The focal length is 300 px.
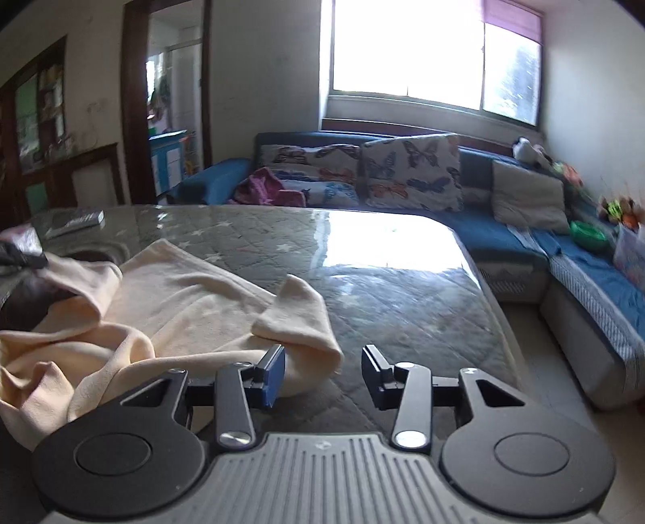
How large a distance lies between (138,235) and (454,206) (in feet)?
5.52

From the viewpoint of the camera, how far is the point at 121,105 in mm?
1733

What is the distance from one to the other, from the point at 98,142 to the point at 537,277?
339.7cm

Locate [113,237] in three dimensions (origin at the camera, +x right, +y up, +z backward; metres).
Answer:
(-0.391, 0.079, -0.453)

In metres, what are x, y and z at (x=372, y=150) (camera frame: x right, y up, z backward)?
(0.297, 0.766, -1.646)

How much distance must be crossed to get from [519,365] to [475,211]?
5.681 feet

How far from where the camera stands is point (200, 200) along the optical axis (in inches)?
48.32

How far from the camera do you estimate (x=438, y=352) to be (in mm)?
248

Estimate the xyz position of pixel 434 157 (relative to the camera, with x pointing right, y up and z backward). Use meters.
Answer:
(0.673, 0.732, -1.600)

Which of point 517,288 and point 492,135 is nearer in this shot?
point 517,288

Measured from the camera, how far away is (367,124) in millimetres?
2001

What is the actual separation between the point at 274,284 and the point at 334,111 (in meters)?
2.40

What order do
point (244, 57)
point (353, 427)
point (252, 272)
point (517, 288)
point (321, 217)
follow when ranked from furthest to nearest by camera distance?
1. point (244, 57)
2. point (517, 288)
3. point (321, 217)
4. point (252, 272)
5. point (353, 427)

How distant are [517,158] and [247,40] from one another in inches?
81.79

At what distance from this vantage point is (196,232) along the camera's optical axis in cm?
45.8

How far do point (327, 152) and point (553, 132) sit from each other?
219.0cm

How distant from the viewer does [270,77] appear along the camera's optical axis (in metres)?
1.65

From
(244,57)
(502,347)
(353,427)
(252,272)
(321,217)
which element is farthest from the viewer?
(244,57)

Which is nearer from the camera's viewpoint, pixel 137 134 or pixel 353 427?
pixel 353 427

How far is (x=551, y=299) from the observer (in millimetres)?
1206

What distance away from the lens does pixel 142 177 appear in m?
2.22

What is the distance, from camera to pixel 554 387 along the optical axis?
0.94 meters

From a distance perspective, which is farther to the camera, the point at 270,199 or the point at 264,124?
the point at 264,124
